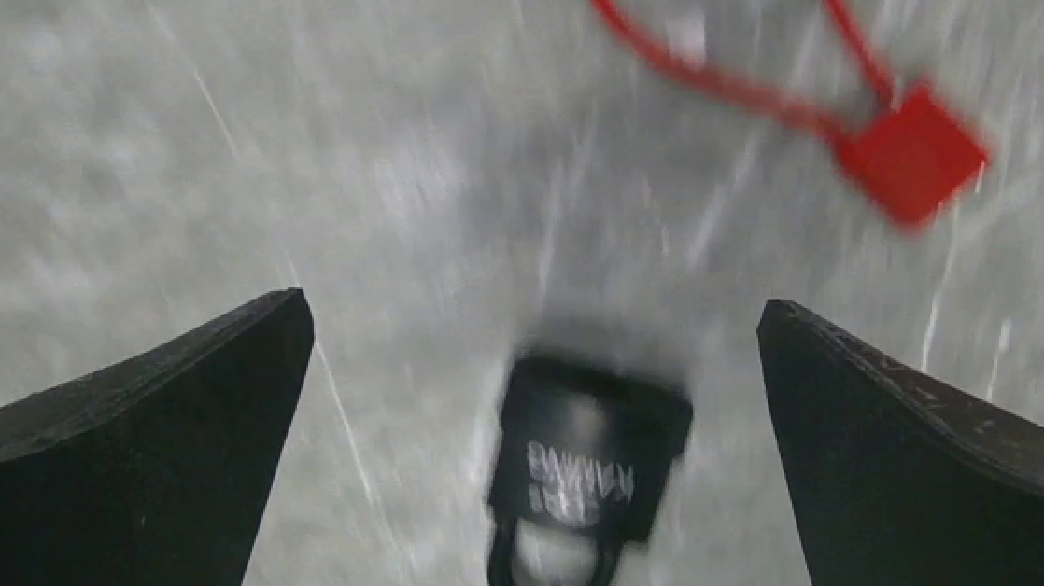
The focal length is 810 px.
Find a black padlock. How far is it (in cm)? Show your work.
Pixel: (596, 424)
Endpoints: (495, 470), (653, 519)
Size in pixels = sqrt((653 - 495)^2 + (519 - 470)^2) = 165 px
Physical size: about 5.1 cm
Distance = focal length * physical size / size in pixels = 810 * 5.1 / 165 = 25.0 cm
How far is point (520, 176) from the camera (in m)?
0.252
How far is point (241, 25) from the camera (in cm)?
24.8
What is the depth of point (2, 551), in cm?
6.9
